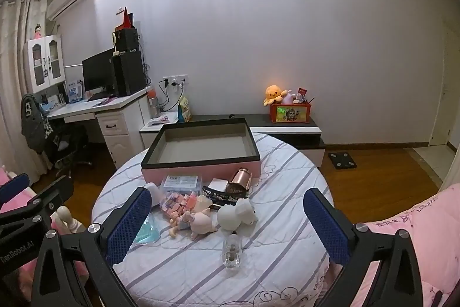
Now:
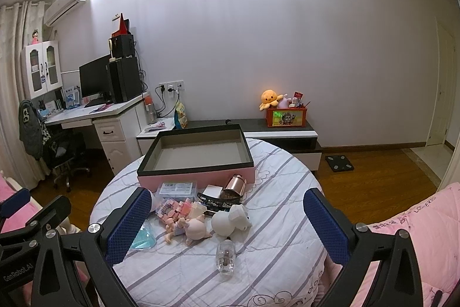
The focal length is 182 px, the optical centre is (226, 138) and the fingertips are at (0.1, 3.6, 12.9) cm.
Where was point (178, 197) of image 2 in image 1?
[183, 190]
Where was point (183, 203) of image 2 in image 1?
[188, 196]
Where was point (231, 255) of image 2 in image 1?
[237, 250]
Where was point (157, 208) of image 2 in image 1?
[161, 201]
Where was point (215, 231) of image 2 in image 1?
[221, 225]
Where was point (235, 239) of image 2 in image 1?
[241, 233]
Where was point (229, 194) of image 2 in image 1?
[234, 188]
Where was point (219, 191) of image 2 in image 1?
[225, 185]
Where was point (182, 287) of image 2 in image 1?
[187, 283]
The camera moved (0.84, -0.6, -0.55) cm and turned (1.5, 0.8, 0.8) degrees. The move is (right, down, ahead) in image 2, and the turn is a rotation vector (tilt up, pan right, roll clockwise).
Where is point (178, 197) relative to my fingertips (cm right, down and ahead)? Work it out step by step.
Same point in image 1: (183, 190)
Lens distortion: small
With the camera's turn undone = (183, 190) rotated by (-1.5, -0.8, -0.8) degrees = (181, 196)
Disparity in x = 181 − 178 = 3 px, too small to triangulate
Depth by eye ≈ 35.5 cm
Right of the camera ≈ -10.0 cm
Down from the camera ≈ 12.3 cm
From the fingertips = (right, down, depth) − fingertips = (-10.0, 12.3, 35.5) − (0.1, 3.6, 12.9) = (-10.1, 8.7, 22.6) cm
Between the fingers? no
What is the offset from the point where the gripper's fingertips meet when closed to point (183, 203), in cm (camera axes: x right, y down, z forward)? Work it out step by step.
Same point in image 1: (188, 196)
Lens distortion: small
With the camera's turn undone = (188, 196) rotated by (-1.5, -0.8, -0.8) degrees = (186, 202)
Disparity in x = 186 − 183 = 3 px, too small to triangulate
Depth by eye ≈ 32.1 cm
Right of the camera ≈ -8.1 cm
Down from the camera ≈ 12.2 cm
From the fingertips = (right, down, depth) − fingertips = (-8.1, 12.2, 32.1) − (0.1, 3.6, 12.9) = (-8.2, 8.6, 19.2) cm
Between the fingers? no
